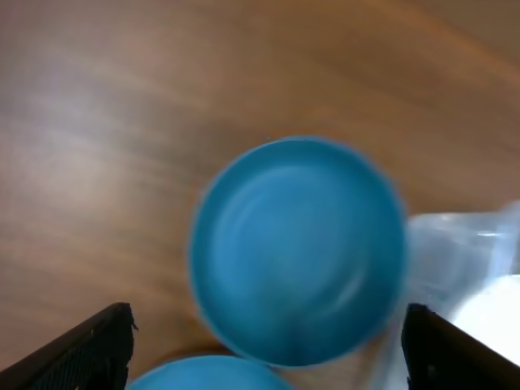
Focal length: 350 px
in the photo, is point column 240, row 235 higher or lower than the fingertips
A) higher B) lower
A
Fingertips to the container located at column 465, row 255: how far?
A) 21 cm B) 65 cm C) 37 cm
C
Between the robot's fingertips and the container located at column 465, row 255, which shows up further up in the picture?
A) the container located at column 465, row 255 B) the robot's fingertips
A
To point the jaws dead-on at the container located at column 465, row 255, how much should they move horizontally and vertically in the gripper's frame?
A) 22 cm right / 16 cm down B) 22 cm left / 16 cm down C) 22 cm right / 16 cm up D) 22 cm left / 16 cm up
A
